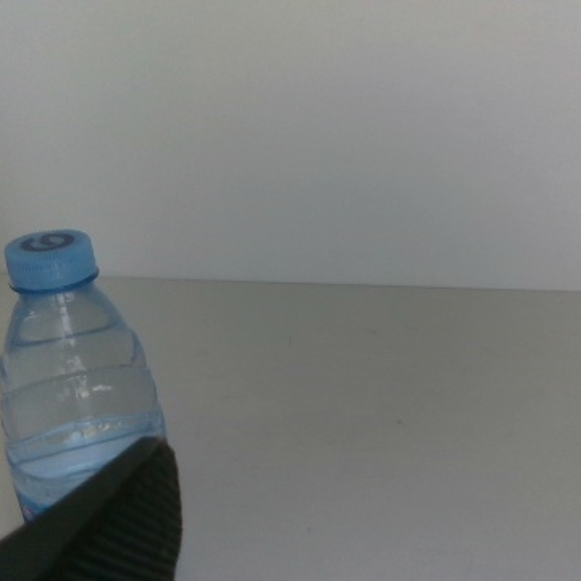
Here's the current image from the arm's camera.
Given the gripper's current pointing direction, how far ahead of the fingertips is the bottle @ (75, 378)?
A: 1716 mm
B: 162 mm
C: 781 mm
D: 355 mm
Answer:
B: 162 mm
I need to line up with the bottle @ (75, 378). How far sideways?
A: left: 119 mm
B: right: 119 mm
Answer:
A: left: 119 mm
